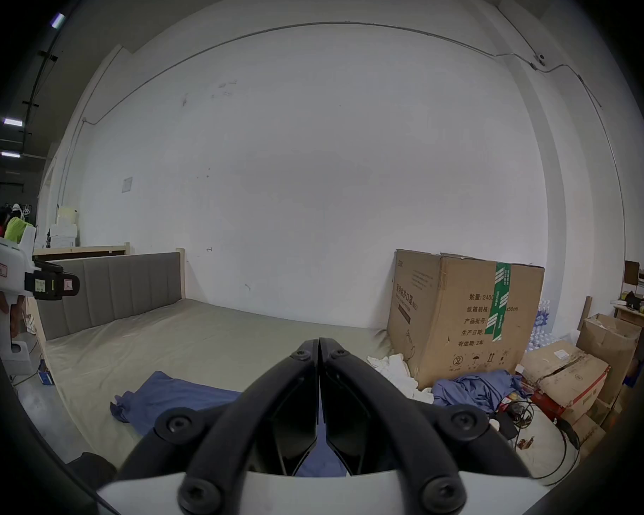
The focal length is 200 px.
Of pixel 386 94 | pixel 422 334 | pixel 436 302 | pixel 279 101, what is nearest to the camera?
pixel 436 302

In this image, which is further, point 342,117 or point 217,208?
point 217,208

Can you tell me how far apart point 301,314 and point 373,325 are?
45.8 cm

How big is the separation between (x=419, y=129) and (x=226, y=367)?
1688mm

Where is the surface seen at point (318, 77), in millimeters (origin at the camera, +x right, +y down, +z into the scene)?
(-29, -1361, 1113)

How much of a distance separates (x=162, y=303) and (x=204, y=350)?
2.328ft

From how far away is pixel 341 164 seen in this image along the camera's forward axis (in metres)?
1.151

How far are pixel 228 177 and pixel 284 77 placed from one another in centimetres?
93.3

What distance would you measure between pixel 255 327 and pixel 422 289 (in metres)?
0.877

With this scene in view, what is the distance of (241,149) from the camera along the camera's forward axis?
4.020 feet

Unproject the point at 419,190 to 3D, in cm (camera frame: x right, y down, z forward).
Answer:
(60.0, -40.8, 110.0)

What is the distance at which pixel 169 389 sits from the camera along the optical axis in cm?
43.1

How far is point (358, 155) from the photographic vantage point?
1133 millimetres

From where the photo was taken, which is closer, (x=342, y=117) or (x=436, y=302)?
(x=436, y=302)

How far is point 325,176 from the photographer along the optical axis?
1.168m

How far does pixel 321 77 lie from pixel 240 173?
96.8 cm

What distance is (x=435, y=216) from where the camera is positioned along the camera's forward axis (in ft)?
3.600

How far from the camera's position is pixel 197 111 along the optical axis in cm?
125.6

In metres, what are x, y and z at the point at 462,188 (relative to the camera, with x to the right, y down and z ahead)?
(0.918, -0.446, 1.050)

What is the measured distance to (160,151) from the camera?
4.363 ft

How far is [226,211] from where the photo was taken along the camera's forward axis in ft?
4.159

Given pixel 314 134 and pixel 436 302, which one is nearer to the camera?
pixel 436 302

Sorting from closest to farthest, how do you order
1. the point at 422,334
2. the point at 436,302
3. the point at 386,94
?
the point at 436,302 < the point at 422,334 < the point at 386,94
